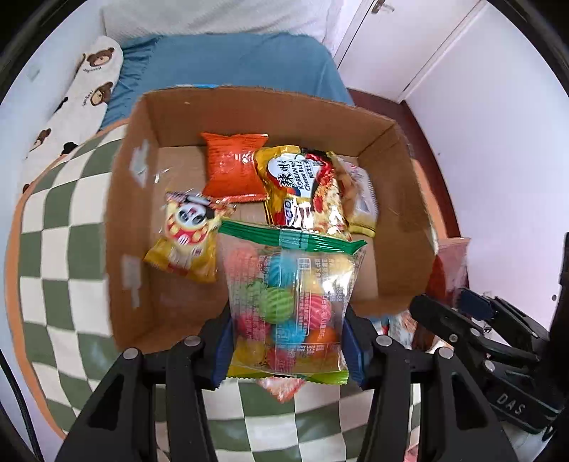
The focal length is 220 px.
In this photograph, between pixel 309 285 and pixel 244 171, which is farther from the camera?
pixel 244 171

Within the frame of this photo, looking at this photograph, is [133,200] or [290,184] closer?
[133,200]

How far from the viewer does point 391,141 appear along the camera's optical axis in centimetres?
27.2

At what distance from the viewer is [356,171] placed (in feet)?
0.940

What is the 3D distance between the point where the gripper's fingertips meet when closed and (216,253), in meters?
0.137

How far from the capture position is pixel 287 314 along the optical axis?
0.308 feet

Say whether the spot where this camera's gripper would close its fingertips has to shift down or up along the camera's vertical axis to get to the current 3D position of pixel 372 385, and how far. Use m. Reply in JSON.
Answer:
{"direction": "down", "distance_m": 0.021}

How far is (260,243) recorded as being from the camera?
103 millimetres

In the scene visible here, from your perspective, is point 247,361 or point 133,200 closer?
point 247,361

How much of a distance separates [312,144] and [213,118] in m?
0.148

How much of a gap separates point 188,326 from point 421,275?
29.0 cm

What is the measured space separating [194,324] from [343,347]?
0.194 metres

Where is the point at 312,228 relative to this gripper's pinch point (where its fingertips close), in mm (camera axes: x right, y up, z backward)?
(31, 49, -130)

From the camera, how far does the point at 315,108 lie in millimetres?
231

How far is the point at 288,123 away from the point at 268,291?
23.6 centimetres

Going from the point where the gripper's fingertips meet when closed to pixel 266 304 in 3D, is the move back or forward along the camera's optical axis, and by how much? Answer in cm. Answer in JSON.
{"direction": "back", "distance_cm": 3.6}

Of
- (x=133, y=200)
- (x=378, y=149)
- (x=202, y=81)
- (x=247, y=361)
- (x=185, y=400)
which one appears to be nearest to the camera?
(x=185, y=400)

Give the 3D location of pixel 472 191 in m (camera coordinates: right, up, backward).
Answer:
(1.448, 0.376, -1.218)

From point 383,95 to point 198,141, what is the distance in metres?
2.183

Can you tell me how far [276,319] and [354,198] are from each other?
21.9cm

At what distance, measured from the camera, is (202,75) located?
73.3cm

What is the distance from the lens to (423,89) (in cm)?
138.6

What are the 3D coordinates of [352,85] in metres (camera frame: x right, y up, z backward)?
(0.594, 1.398, -1.551)

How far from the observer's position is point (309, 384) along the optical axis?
267 mm

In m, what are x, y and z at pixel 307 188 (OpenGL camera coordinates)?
(0.027, 0.064, -0.266)

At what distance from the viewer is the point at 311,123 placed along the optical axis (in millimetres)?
258

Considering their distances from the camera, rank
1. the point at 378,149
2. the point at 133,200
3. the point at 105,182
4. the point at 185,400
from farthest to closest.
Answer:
the point at 378,149, the point at 105,182, the point at 133,200, the point at 185,400
